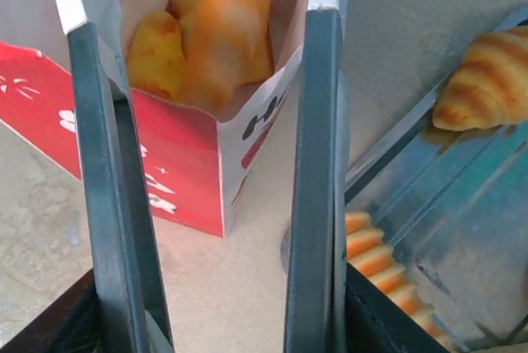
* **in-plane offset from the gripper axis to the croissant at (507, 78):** Right by 22 centimetres and down by 5 centimetres.
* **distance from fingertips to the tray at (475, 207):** 35 centimetres.
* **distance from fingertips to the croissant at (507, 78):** 35 centimetres.
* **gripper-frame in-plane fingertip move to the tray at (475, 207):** Right by 21 centimetres and down by 15 centimetres.
